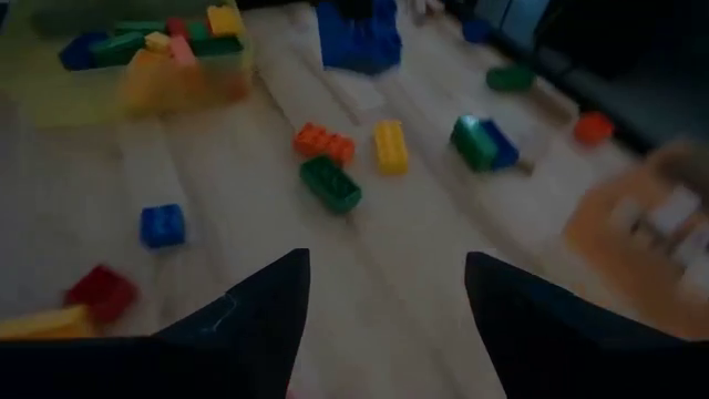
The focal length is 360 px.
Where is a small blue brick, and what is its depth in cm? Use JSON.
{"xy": [161, 217], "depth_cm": 31.8}
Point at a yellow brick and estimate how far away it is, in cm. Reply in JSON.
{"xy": [392, 154], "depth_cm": 39.6}
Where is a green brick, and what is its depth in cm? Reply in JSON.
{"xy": [330, 184], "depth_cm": 36.1}
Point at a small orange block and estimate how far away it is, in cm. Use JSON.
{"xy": [594, 128], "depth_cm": 46.0}
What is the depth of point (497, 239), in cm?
36.4
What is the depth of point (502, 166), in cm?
42.1
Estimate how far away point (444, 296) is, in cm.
32.1
